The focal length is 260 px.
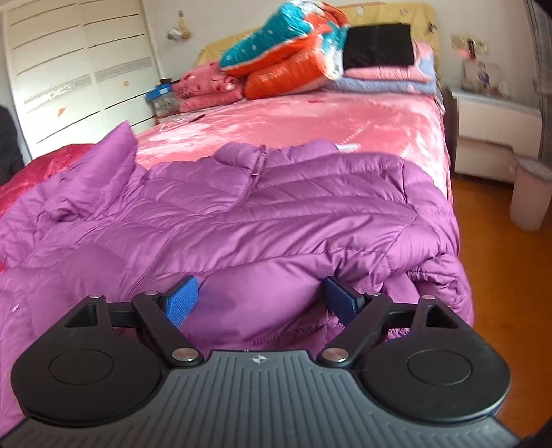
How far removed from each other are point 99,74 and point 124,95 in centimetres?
39.0

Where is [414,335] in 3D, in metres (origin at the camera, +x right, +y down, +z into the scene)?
(0.043, 0.032, 0.063)

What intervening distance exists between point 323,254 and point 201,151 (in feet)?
1.795

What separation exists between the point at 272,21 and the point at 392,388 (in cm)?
126.2

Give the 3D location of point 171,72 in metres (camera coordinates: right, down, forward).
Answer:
(-1.035, -1.636, 2.256)

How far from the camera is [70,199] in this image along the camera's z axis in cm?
27.1

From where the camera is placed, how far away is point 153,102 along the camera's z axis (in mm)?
2376

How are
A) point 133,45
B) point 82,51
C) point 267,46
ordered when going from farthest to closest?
1. point 133,45
2. point 82,51
3. point 267,46

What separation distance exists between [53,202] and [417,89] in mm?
1243

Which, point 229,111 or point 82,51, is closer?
point 229,111

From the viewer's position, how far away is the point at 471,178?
3.440 ft

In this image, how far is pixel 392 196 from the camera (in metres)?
0.228

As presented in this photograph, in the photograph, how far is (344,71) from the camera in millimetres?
1017

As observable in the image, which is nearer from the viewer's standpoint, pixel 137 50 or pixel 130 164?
pixel 130 164

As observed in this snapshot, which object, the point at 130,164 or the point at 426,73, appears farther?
the point at 426,73

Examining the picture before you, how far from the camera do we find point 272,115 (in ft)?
2.780

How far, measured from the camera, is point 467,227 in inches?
32.08

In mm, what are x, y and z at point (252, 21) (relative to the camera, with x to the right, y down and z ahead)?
(-124, -1572, 1514)

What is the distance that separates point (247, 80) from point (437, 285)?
1.444 metres

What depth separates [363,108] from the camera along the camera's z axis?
2.434 feet

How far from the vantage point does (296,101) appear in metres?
1.002

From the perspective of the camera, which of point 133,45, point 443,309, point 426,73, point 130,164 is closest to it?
point 443,309

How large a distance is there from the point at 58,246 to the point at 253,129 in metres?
0.589
